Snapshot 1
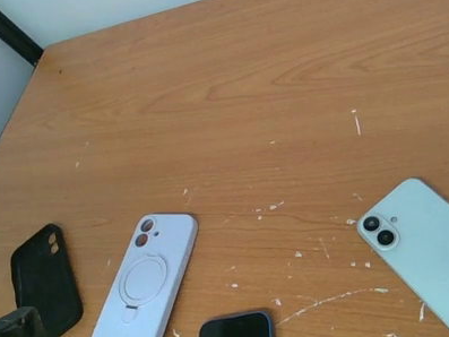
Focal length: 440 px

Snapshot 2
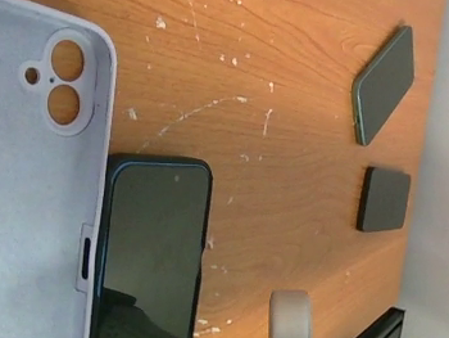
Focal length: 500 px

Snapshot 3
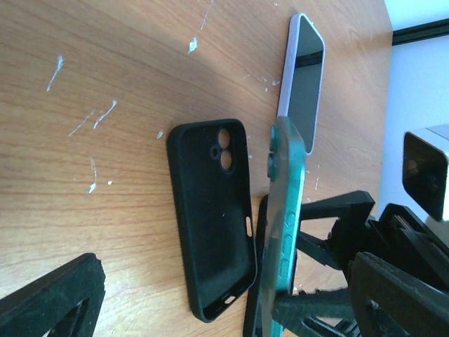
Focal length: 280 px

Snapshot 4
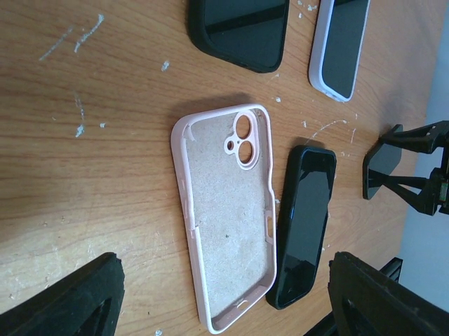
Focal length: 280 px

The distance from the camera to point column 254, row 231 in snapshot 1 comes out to 435 millimeters.
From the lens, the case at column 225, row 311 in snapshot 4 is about 201 millimeters away.
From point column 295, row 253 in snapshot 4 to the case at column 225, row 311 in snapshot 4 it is 86 millimeters.
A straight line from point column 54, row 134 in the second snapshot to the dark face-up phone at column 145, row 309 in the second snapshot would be 99 millimeters long.
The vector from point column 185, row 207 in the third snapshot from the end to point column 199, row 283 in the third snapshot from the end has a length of 49 millimeters.
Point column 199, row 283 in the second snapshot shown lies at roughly 287 millimeters from the camera.
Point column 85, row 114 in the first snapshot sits 689 millimeters from the camera.
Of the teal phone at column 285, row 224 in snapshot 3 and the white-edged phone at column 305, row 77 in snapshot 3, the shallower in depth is the teal phone.
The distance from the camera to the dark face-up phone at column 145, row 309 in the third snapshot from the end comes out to 255 millimeters.
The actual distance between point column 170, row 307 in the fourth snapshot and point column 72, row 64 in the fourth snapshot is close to 144 millimeters.
